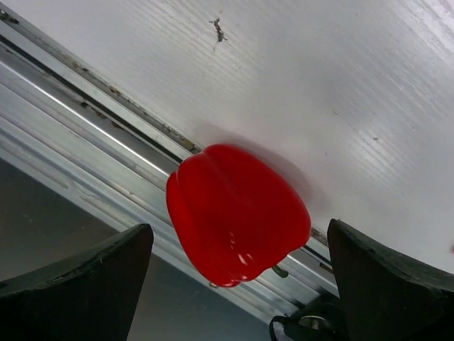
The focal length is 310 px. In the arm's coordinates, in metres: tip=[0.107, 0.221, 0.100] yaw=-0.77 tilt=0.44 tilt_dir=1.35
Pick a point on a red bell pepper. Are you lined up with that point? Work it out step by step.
Red bell pepper: pixel (233, 213)
Spot straight below the gripper: (259, 185)
Error right in the picture ≈ -0.011 m
Error up in the picture ≈ -0.010 m
Picture right, in the arm's axes = (cos(yaw), sin(yaw)) = (cos(-0.77), sin(-0.77)) = (0.718, -0.696)
Picture up, in the arm's axes = (-sin(yaw), cos(yaw)) = (0.696, 0.718)
Move = error right × picture right + error up × picture up = -0.011 × (0.718, -0.696) + (-0.010) × (0.696, 0.718) = (-0.015, 0.000) m
Goal = tip + move = (0.107, 0.221) + (-0.015, 0.000) = (0.092, 0.221) m
Distance to move = √((-0.015)² + 0.000²) = 0.015 m
Lined up (within 0.02 m)? 0.015 < 0.02, so yes
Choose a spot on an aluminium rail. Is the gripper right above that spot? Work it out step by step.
Aluminium rail: pixel (78, 140)
Spot straight below the gripper: (259, 185)
Error right in the picture ≈ -0.152 m
Error up in the picture ≈ 0.009 m
Picture right, in the arm's axes = (cos(yaw), sin(yaw)) = (cos(-0.77), sin(-0.77)) = (0.718, -0.696)
Picture up, in the arm's axes = (-sin(yaw), cos(yaw)) = (0.696, 0.718)
Move = error right × picture right + error up × picture up = -0.152 × (0.718, -0.696) + 0.009 × (0.696, 0.718) = (-0.103, 0.112) m
Goal = tip + move = (0.107, 0.221) + (-0.103, 0.112) = (0.004, 0.333) m
Distance to move = √((-0.103)² + 0.112²) = 0.152 m
Lined up (within 0.02 m)? 0.152 ≥ 0.02, so no
